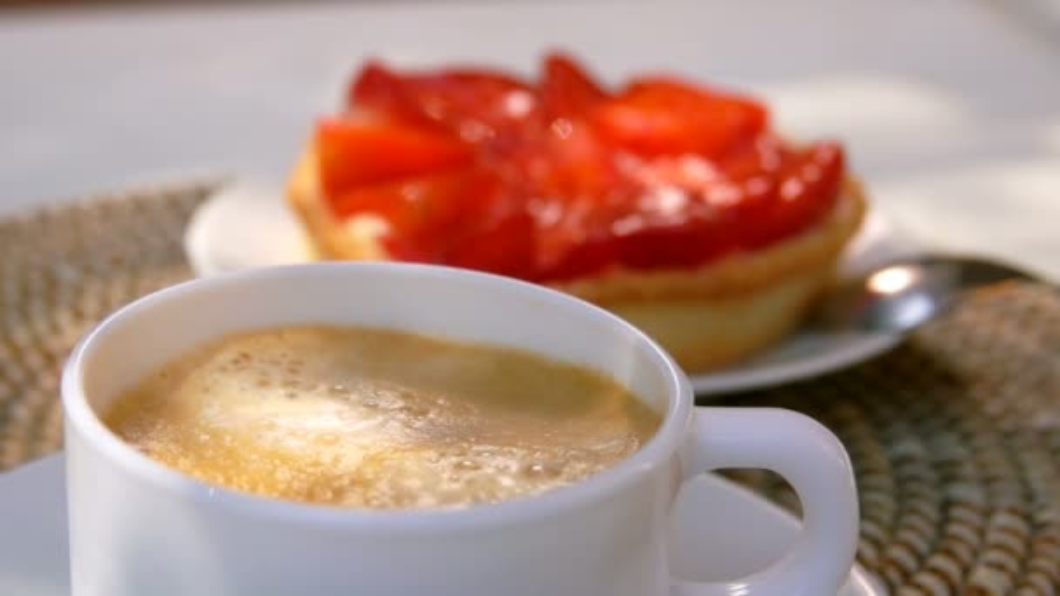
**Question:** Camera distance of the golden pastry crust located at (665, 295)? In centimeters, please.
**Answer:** approximately 41.6 centimeters

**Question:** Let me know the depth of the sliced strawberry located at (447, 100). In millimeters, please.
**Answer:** approximately 471 millimeters

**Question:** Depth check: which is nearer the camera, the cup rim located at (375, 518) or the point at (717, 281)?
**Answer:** the cup rim located at (375, 518)

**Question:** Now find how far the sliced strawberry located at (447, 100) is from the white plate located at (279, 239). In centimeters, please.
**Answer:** approximately 4.8 centimeters

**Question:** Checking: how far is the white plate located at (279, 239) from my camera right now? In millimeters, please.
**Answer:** approximately 449 millimeters

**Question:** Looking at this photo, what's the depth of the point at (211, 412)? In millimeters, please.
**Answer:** approximately 297 millimeters

